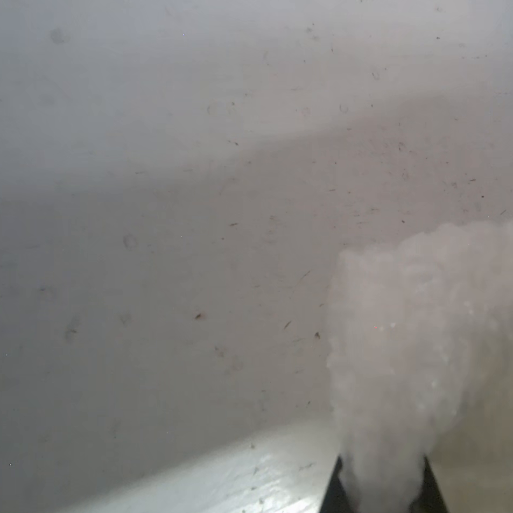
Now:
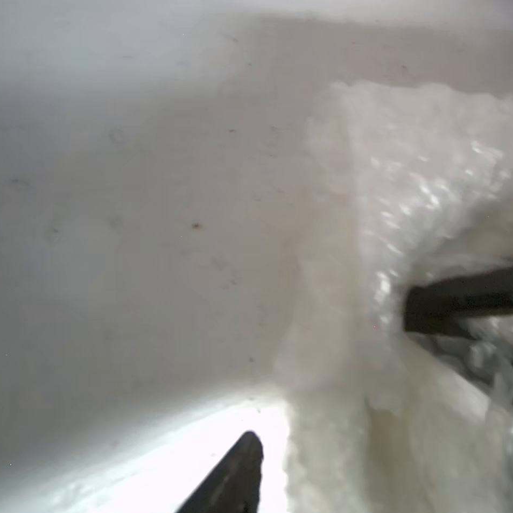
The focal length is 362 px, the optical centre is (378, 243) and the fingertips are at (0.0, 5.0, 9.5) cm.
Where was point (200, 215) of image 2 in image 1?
[204, 306]
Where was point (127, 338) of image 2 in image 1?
[135, 427]
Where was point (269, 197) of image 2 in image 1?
[270, 283]
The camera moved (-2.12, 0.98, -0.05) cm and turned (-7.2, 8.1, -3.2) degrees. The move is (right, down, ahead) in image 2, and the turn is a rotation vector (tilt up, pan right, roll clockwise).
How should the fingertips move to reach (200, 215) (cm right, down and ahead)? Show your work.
In image 1: (204, 306)
Lens distortion: small
Without the rotation = (204, 306) rotated by (7.2, -8.1, 3.2) degrees = (136, 251)
Shift in x = 136 - 200 = -64 px
Pixels from centre = 136 - 378 = -242 px
Depth = (focal length * move right - pixels from centre * move ahead) / shift = (362 * (-2.12) - (-242) * (-0.05)) / (-64) = (-767.44 - 12.1) / (-64) = -779.54 / (-64) = 12.2 cm
Right of the camera = (x - centre x) * depth / focal length = (200 - 378) * 12.2 / 362 = -6.0 cm
Down from the camera = (y - centre y) * depth / focal length = (215 - 243) * 12.2 / 362 = -0.9 cm
Offset = (right, down, depth) - fingertips = (-6.0, -0.9, 12.2) - (0.0, 5.0, 9.5) = (-6.0, -5.9, 2.7) cm
Between the fingers? no
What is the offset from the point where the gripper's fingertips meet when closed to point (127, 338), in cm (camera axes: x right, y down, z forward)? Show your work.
In image 1: (135, 427)
Lens distortion: small
Without the rotation = (135, 427) rotated by (7.2, -8.1, 3.2) degrees = (59, 374)
Shift in x = 59 - 127 = -68 px
Pixels from centre = 59 - 378 = -319 px
Depth = (focal length * move right - pixels from centre * move ahead) / shift = (362 * (-2.12) - (-319) * (-0.05)) / (-68) = (-767.44 - 15.95) / (-68) = -783.39 / (-68) = 11.5 cm
Right of the camera ≈ -8.0 cm
Down from the camera ≈ 2.8 cm
Offset = (right, down, depth) - fingertips = (-8.0, 2.8, 11.5) - (0.0, 5.0, 9.5) = (-8.0, -2.2, 2.0) cm
Between the fingers? no
